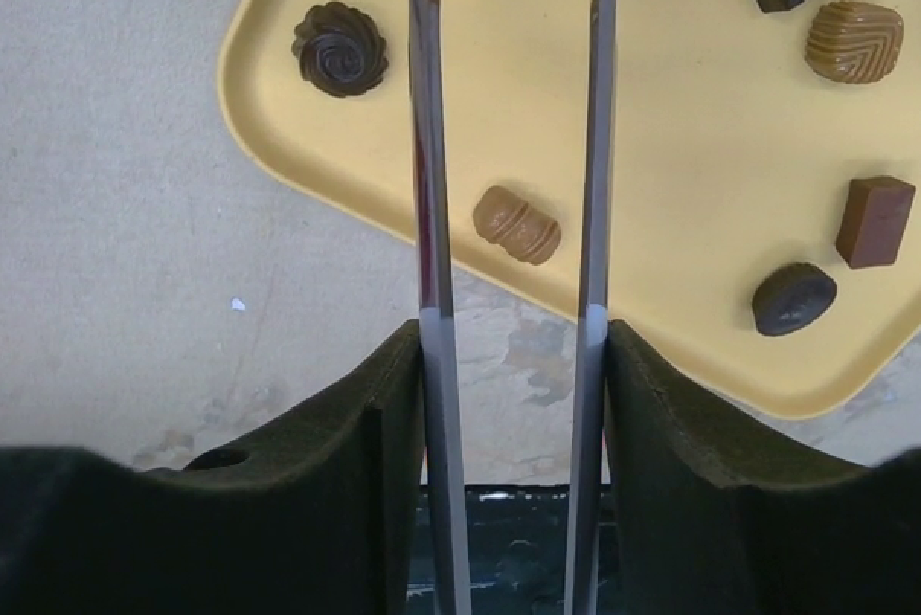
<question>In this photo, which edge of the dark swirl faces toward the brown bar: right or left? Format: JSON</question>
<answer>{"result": "right"}</answer>
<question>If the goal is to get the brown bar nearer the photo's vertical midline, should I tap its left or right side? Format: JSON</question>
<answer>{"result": "right"}</answer>
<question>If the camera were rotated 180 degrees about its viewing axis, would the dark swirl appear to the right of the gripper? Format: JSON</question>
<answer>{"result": "yes"}</answer>
